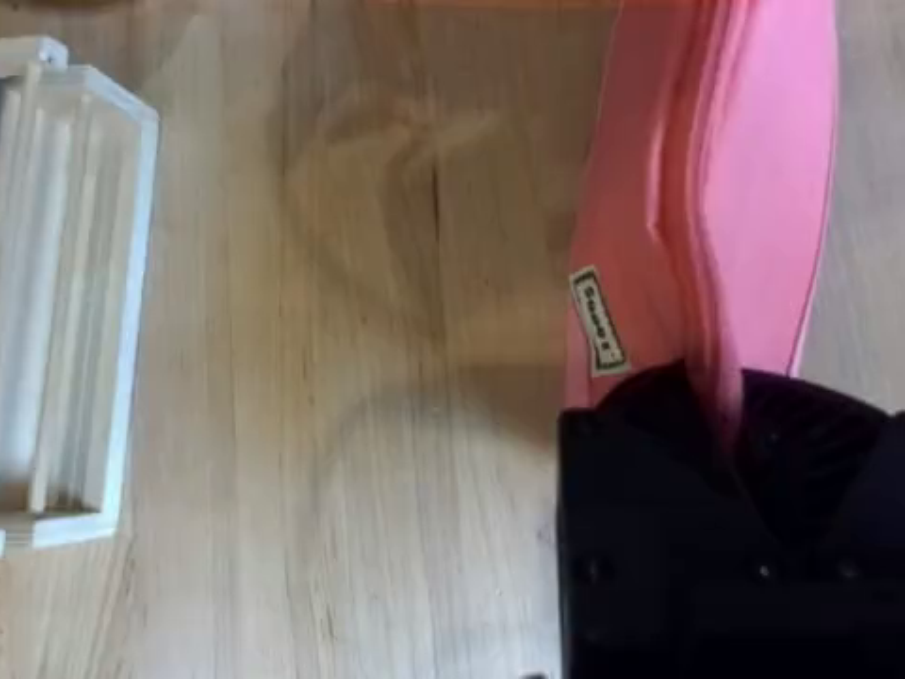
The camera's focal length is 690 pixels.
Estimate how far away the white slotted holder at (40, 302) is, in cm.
25.4
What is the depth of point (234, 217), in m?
0.298
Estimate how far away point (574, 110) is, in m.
0.289
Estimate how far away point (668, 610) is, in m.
0.098
